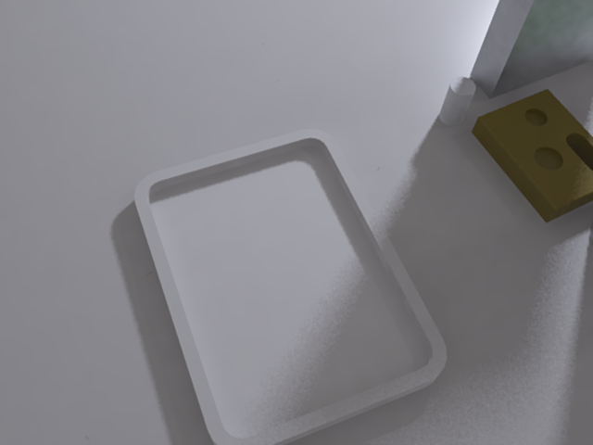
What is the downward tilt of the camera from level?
59 degrees.
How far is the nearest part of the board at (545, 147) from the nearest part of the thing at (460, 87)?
10 mm.
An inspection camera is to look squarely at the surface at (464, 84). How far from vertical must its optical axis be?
0 degrees.
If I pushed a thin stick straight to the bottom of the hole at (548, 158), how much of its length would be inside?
3 mm.
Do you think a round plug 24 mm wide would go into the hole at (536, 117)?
No.
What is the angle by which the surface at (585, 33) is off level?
90 degrees.
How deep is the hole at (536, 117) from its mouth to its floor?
4 mm.
